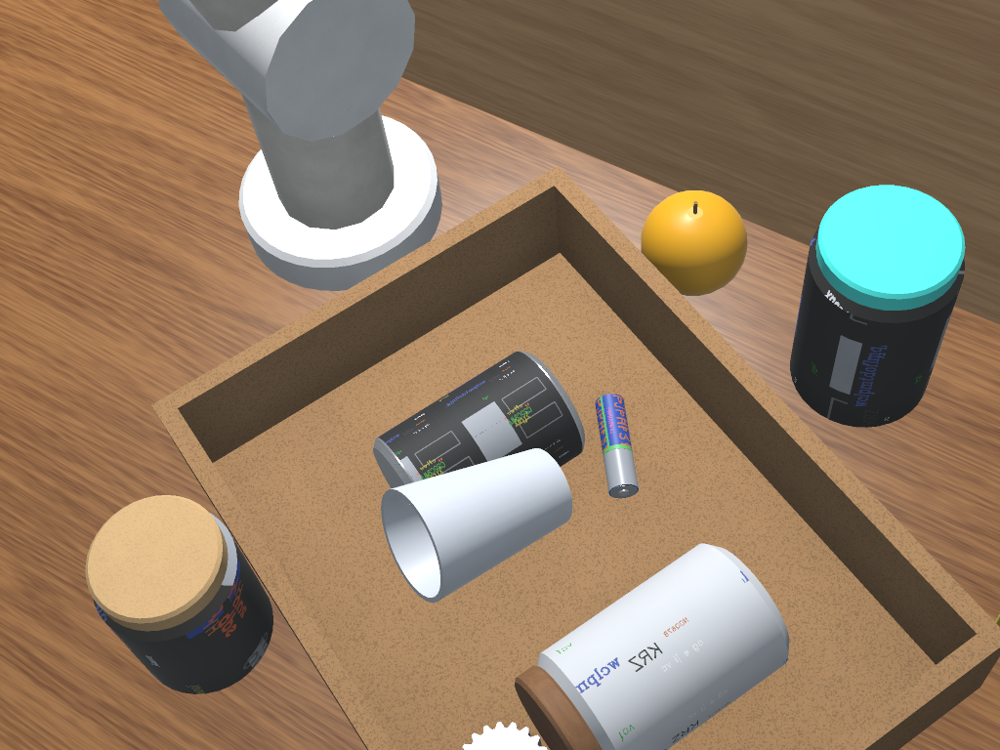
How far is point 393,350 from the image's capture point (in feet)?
2.959

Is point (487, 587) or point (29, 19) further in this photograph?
point (29, 19)

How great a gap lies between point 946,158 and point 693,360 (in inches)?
15.59

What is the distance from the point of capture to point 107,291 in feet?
3.144

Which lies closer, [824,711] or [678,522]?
[824,711]

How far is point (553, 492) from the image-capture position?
0.751 m

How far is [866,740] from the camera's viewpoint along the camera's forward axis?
67.2 cm

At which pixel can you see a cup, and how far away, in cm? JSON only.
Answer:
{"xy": [473, 519], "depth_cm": 72.2}

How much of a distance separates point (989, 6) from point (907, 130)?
0.499 feet

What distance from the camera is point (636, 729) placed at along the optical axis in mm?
691

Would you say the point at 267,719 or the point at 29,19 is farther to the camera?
the point at 29,19

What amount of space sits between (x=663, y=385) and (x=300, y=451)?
0.238 meters

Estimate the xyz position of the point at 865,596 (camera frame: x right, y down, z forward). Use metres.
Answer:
(0.212, 0.128, 0.786)

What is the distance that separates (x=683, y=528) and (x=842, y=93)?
1.513ft

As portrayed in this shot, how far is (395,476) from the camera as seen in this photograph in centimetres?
78.8

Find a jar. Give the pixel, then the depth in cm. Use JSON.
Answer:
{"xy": [876, 304], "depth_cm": 73.6}

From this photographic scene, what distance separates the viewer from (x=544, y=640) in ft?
2.592

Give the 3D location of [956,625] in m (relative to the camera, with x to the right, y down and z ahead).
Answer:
(0.239, 0.131, 0.711)

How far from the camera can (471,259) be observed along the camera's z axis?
880mm
